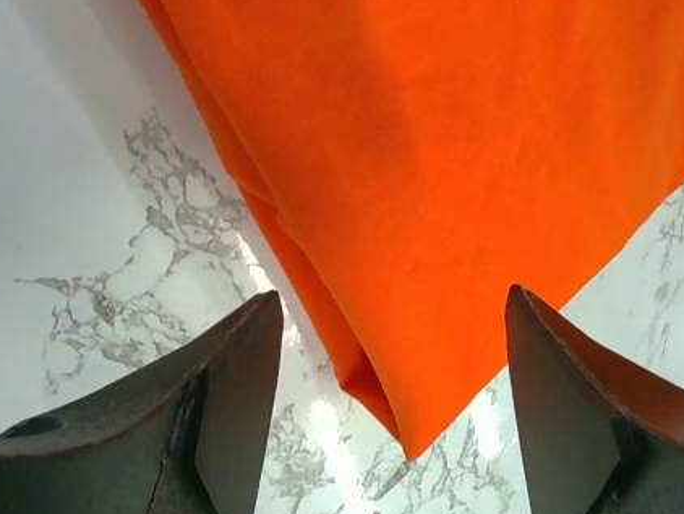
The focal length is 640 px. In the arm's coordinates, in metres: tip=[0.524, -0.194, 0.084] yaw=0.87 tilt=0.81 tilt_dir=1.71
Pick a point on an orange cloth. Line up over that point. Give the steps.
Orange cloth: pixel (459, 52)
Where the gripper would land: (326, 266)
Offset right in the image ≈ 0.051 m
Offset up in the image ≈ 0.055 m
Image right, in the arm's axes = (cos(yaw), sin(yaw)) = (cos(0.87), sin(0.87)) = (0.645, 0.764)
Image up, in the arm's axes = (-sin(yaw), cos(yaw)) = (-0.764, 0.645)
Move = offset right × image right + offset up × image up = 0.051 × (0.645, 0.764) + 0.055 × (-0.764, 0.645) = (-0.009, 0.074) m
Target = tip + move = (0.524, -0.194) + (-0.009, 0.074) = (0.515, -0.120) m
Distance to move = √((-0.009)² + 0.074²) = 0.075 m
Already lined up (within 0.02 m)? 0.075 ≥ 0.02, so no
